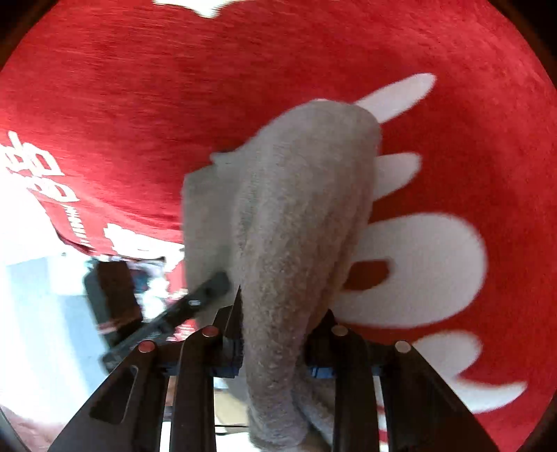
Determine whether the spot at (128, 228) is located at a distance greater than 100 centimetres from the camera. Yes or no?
No.
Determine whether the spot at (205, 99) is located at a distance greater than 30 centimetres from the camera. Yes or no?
No.
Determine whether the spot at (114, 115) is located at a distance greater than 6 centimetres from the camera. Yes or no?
Yes.
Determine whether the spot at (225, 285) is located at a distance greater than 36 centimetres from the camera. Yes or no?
No.
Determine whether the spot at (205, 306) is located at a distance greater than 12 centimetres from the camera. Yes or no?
Yes.
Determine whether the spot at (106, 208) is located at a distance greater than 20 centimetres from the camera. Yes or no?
Yes.
